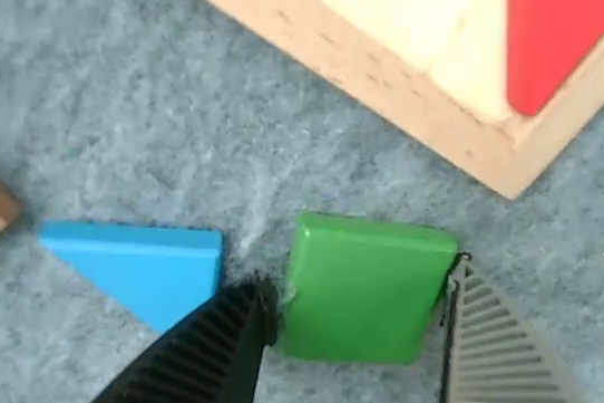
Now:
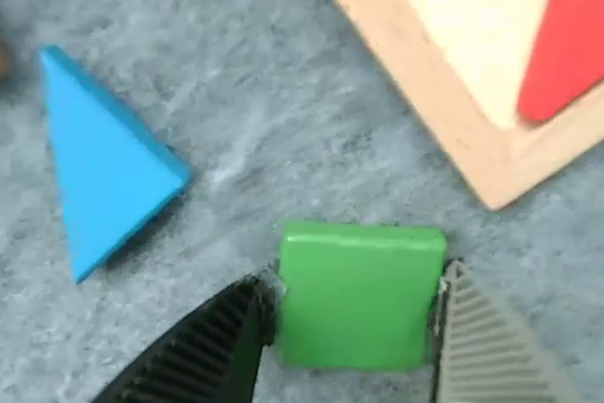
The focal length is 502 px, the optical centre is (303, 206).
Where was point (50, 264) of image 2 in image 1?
[117, 351]
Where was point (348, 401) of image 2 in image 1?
[418, 388]
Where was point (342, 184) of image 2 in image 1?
[359, 211]
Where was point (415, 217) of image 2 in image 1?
[436, 219]
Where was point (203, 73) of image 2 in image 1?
[198, 156]
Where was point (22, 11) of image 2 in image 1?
[14, 153]
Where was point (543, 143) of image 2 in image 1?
[544, 129]
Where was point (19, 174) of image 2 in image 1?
[61, 289]
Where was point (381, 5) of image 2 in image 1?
[350, 54]
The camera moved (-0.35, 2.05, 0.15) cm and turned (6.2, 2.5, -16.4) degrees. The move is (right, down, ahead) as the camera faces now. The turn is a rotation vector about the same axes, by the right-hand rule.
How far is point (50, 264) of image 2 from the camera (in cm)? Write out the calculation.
Match in image 1: (117, 351)
Lens distortion: small
With the camera's turn undone = (117, 351) rotated by (-6.2, -2.5, 16.4) degrees = (42, 349)
Shift in y = 349 - 264 = 85 px
Pixels from centre = 349 - 206 = 143 px
Depth = (focal length * move down - pixels from centre * move ahead) / shift = (502 * 2.05 - 143 * 0.15) / 85 = (1029.1 - 21.45) / 85 = 1007.65 / 85 = 11.9 cm
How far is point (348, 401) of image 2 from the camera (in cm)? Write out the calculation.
Match in image 1: (418, 388)
Lens distortion: small
With the camera's turn undone = (418, 388) rotated by (-6.2, -2.5, 16.4) degrees = (334, 474)
Shift in y = 474 - 401 = 73 px
Pixels from centre = 474 - 206 = 268 px
Depth = (focal length * move down - pixels from centre * move ahead) / shift = (502 * 2.05 - 268 * 0.15) / 73 = (1029.1 - 40.2) / 73 = 988.9 / 73 = 13.5 cm
